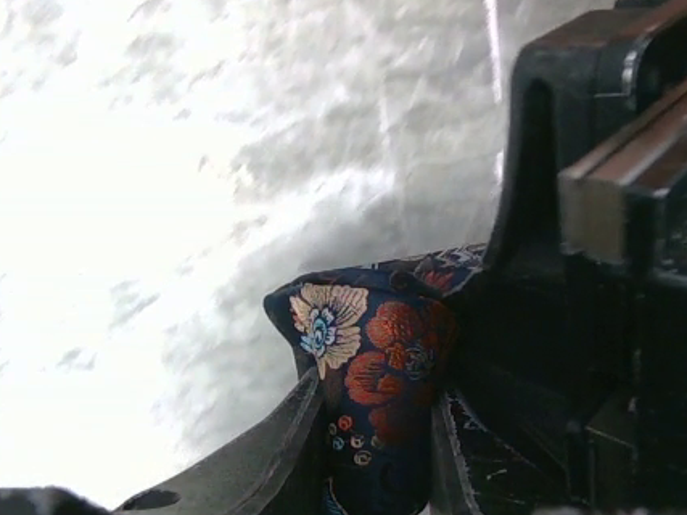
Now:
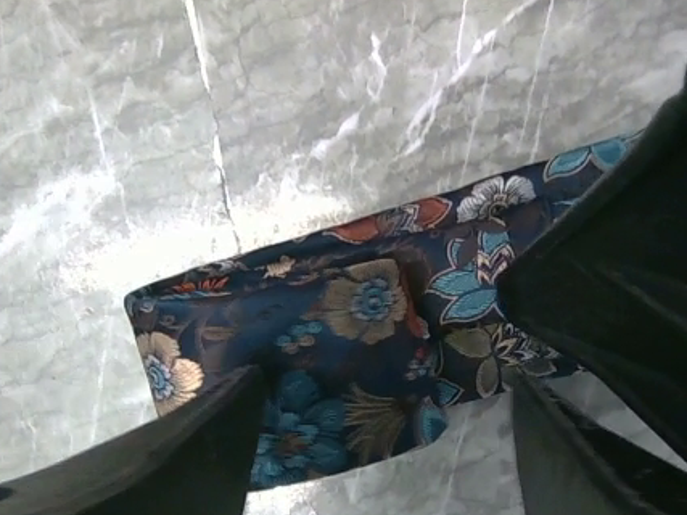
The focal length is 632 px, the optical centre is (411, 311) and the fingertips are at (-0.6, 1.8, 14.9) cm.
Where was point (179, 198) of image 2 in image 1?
[457, 209]
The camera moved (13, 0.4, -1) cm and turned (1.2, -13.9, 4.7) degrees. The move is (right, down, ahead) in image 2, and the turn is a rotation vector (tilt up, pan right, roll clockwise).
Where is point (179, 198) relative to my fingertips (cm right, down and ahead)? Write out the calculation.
Same point in image 1: (457, 209)
Lens distortion: small
With the camera's turn undone = (457, 209) rotated by (-1.2, 13.9, -4.7) degrees = (608, 208)
Parallax in x = 608 - 179 = 429 px
Pixels from centre = 608 - 411 = 197 px
Depth = (focal length * move right - pixels from centre * move ahead) / parallax = (632 * 13 - 197 * (-1)) / 429 = (8216 - (-197)) / 429 = 8413 / 429 = 19.6 cm
Right of the camera = (x - centre x) * depth / focal length = (179 - 411) * 19.6 / 632 = -7.2 cm
Down from the camera = (y - centre y) * depth / focal length = (198 - 311) * 19.6 / 632 = -3.5 cm
From the fingertips = (right, down, depth) - fingertips = (-7.2, -3.5, 19.6) - (-0.6, 1.8, 14.9) = (-6.6, -5.3, 4.7) cm
Would closing now pinch that exact spot? no
